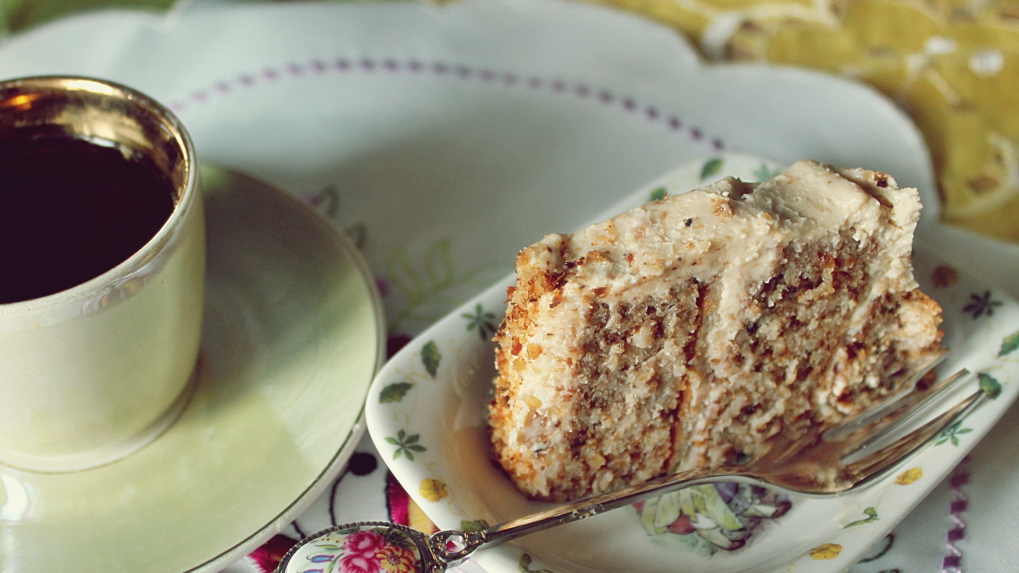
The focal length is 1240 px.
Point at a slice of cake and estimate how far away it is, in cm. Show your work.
Location: (709, 328)
Edge pixels: (490, 413), (911, 250)
Apparent span = √((911 − 490)² + (413 − 250)²) = 451 px
True span ≈ 8.4 cm
Depth = focal length × true span / apparent span = 1240 × 8.4 / 451 = 23.1 cm
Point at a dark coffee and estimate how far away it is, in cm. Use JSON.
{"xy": [18, 219], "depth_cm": 24.9}
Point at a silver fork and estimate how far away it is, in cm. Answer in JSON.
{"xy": [448, 546], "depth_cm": 21.8}
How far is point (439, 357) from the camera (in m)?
0.25
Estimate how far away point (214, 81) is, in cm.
34.7
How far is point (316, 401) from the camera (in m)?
0.26
